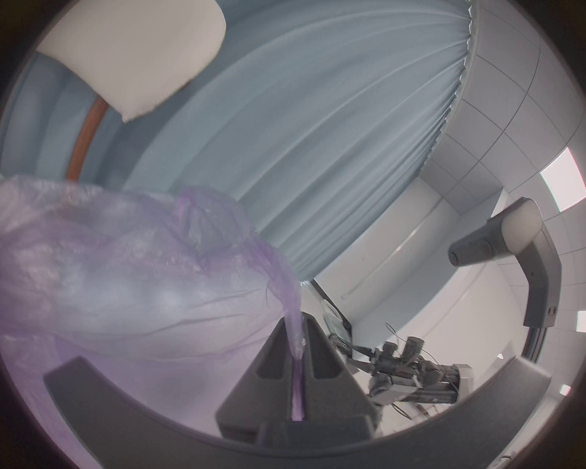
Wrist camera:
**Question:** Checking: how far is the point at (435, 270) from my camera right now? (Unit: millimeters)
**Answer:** 1506 mm.

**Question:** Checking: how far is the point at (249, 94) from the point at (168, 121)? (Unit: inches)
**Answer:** 6.6 in.

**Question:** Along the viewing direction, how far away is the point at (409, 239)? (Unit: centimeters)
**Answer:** 215.1 cm.

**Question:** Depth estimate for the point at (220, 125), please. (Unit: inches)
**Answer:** 10.7 in.

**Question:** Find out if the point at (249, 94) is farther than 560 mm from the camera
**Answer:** No.

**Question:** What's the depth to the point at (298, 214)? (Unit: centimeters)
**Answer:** 68.9 cm.

